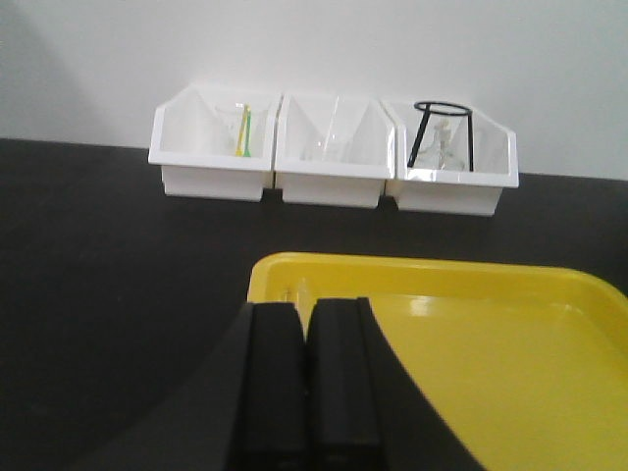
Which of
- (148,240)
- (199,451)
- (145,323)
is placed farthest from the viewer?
(148,240)

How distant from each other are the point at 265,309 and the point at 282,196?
1.818ft

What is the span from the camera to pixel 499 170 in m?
0.638

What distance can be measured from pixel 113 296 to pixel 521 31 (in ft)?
2.302

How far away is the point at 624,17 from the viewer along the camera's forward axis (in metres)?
0.750

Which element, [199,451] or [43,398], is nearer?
[199,451]

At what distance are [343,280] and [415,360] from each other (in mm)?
103

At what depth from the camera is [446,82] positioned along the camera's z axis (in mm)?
788

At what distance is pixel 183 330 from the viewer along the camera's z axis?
1.269 ft

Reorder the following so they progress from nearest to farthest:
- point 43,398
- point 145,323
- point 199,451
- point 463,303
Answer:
point 199,451 → point 43,398 → point 145,323 → point 463,303

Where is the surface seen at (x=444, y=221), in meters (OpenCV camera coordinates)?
(0.184, 0.008, 0.631)

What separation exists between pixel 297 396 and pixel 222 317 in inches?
13.16

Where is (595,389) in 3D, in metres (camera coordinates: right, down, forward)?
(0.216, 0.129, 0.362)

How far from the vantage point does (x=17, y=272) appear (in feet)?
1.462

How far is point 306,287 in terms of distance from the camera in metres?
0.449

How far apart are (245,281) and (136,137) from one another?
1.512 feet

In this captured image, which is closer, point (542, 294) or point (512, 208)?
point (542, 294)

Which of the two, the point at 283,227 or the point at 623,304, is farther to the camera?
the point at 283,227

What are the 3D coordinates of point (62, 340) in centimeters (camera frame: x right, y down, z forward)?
(-18.0, 9.4, 36.6)

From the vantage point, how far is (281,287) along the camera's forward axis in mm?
439

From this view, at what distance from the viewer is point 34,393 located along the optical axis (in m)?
0.315

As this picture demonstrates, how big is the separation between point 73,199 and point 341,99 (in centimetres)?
42.9

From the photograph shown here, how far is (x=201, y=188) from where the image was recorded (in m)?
0.633
